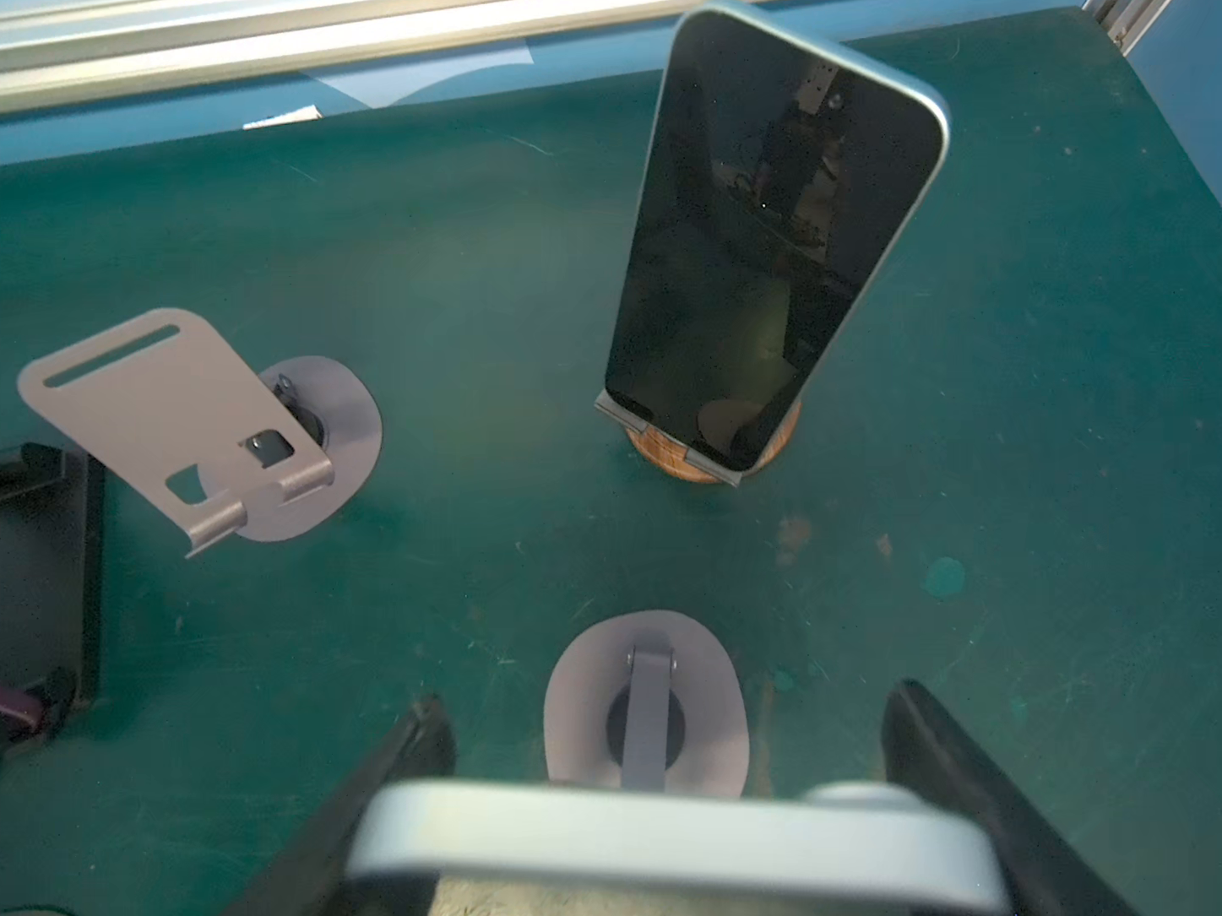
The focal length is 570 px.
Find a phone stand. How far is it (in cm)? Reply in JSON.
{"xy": [247, 452], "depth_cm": 22.2}
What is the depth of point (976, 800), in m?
0.068
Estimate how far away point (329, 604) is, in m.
0.250
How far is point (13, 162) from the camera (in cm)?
33.7
